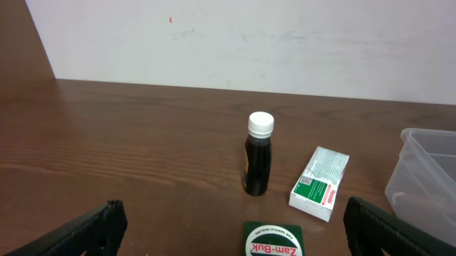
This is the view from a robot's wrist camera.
Which half of the photo should I crop off to keep the part of the container at (x=420, y=191), left or right?
A: left B: right
Answer:
A
If a pan meant to centre the container at (x=420, y=191) went the right way but far too far, which edge of the view would the container at (x=420, y=191) drift toward, right or left?
A: right B: left
Answer:
B
Which vertical line of a 3x3 composition grid lies farther from the white-and-green box at (x=314, y=192): left or right?
A: left B: right
Answer:
A
For someone facing the lens head-on, which arm, left or right, could reach the white-and-green box at (x=314, y=192) without crossing their body?
A: right B: left
Answer:
B
